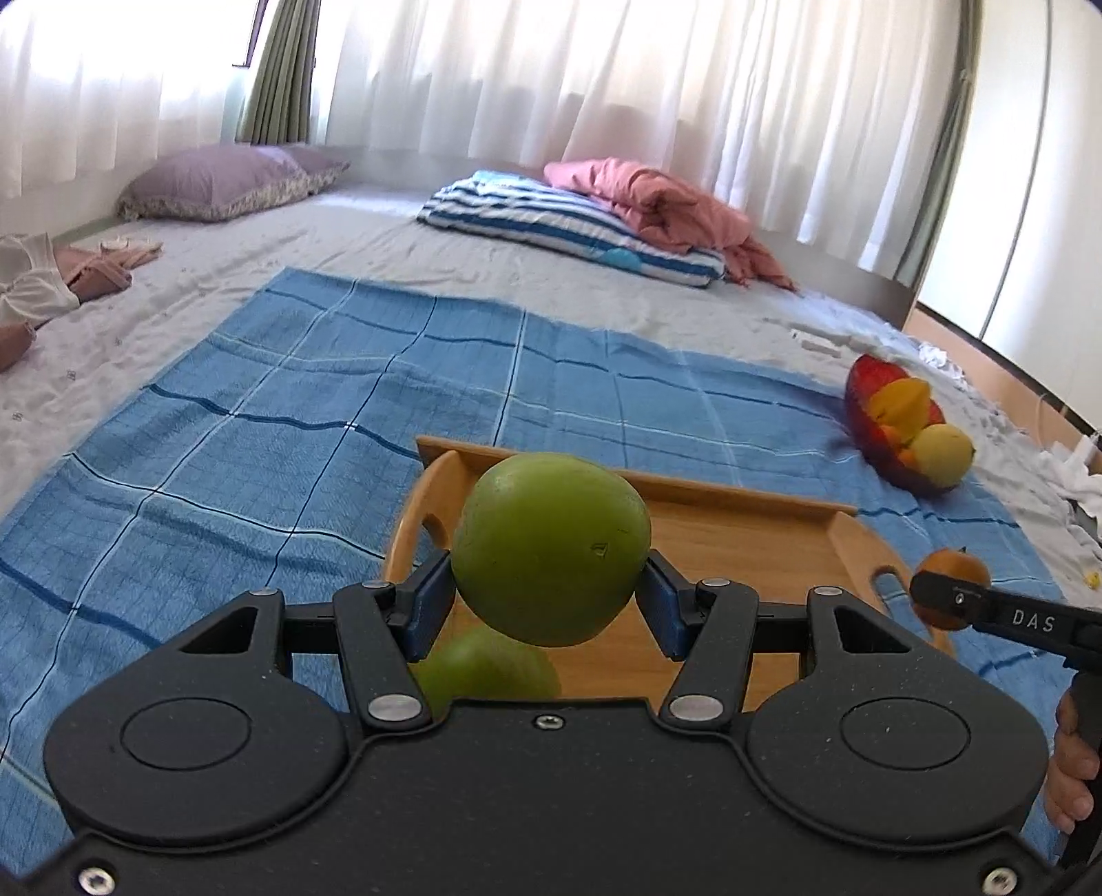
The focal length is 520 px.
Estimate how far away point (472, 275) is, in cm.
79.6
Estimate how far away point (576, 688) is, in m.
0.23
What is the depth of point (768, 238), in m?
1.55
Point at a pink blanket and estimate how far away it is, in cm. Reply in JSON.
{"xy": [675, 216], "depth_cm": 105.8}
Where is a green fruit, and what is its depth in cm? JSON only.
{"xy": [552, 536], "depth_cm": 12.2}
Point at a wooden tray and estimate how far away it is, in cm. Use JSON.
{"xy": [786, 546], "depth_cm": 36.2}
